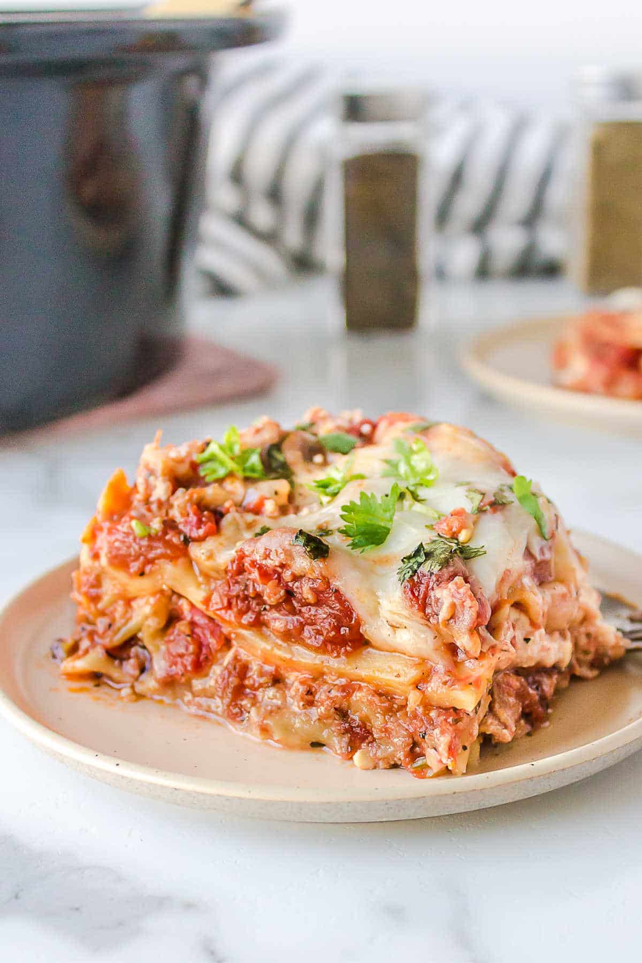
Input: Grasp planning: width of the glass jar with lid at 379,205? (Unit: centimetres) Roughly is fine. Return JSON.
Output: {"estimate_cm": 4}
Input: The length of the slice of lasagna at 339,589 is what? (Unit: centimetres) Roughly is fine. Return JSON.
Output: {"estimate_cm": 12}
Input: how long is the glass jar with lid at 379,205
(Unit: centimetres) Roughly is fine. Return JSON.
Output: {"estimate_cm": 10}
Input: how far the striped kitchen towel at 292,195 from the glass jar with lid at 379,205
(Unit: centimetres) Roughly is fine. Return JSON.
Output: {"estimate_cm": 12}
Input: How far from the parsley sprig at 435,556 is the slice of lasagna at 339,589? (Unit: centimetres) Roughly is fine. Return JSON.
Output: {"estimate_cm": 2}
